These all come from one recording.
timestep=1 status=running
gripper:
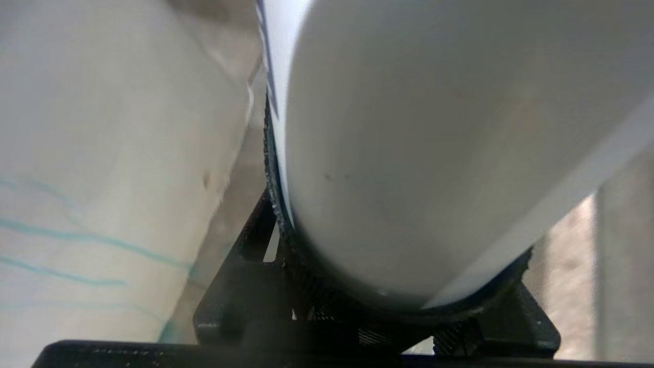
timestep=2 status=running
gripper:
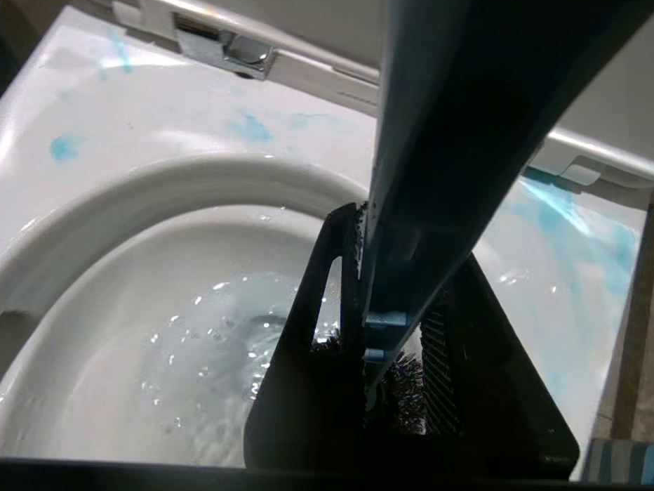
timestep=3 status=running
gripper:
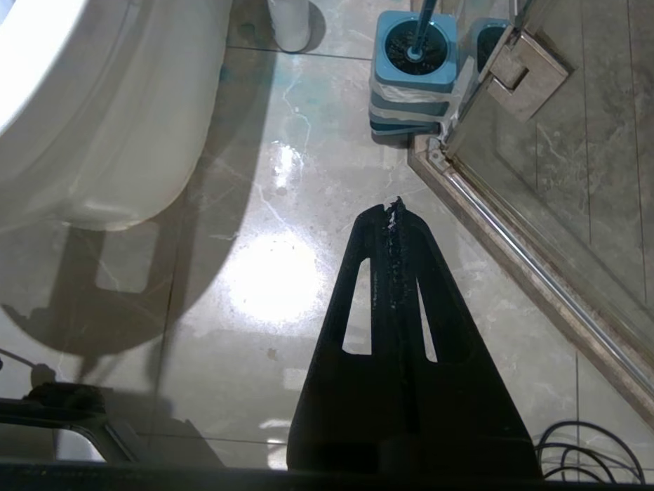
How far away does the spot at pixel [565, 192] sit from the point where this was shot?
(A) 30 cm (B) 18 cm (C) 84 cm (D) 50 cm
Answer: D
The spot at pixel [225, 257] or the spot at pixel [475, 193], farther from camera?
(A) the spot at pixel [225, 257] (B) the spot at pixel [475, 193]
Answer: A
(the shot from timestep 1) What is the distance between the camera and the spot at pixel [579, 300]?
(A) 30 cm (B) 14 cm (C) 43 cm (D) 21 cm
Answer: A
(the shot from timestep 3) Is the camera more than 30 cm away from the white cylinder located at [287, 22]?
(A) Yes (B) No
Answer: A
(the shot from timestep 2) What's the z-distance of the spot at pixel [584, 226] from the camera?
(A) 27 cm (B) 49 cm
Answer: A
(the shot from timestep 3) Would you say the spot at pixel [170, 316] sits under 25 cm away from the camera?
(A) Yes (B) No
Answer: B
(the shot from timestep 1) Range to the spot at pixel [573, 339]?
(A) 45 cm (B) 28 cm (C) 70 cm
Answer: B
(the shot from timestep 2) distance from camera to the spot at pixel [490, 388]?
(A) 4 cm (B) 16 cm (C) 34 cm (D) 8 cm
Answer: D
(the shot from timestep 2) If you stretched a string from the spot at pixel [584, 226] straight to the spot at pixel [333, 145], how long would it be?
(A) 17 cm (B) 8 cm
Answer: A
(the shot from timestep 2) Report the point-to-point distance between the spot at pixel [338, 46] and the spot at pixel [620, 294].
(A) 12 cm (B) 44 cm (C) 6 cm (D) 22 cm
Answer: D
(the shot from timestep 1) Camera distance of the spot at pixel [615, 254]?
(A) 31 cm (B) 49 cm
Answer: A
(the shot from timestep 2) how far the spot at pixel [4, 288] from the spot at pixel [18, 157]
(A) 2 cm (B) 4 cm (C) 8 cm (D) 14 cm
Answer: C
